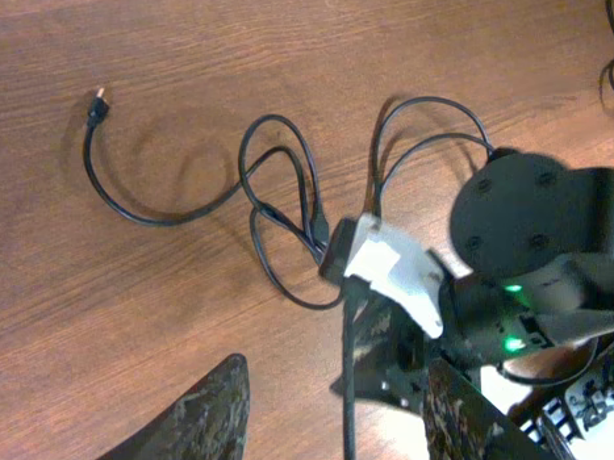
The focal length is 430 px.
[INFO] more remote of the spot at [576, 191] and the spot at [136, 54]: The spot at [136, 54]
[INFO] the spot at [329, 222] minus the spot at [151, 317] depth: 2.5 in
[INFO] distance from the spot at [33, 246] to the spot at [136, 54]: 8.1 in
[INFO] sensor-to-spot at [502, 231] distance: 6.7 in
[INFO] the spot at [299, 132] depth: 18.5 in
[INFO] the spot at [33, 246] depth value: 15.2 in
